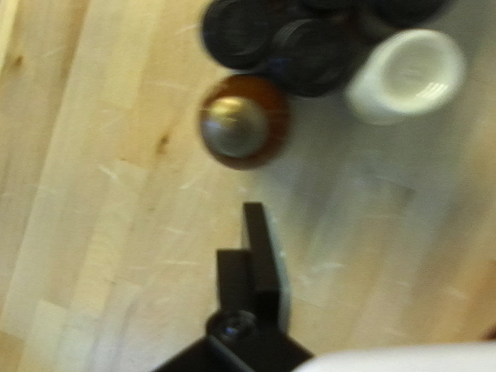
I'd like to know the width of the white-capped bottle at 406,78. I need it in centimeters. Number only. 4.2
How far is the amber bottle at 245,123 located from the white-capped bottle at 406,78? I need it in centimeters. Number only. 8.5
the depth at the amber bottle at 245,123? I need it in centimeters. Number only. 27.7
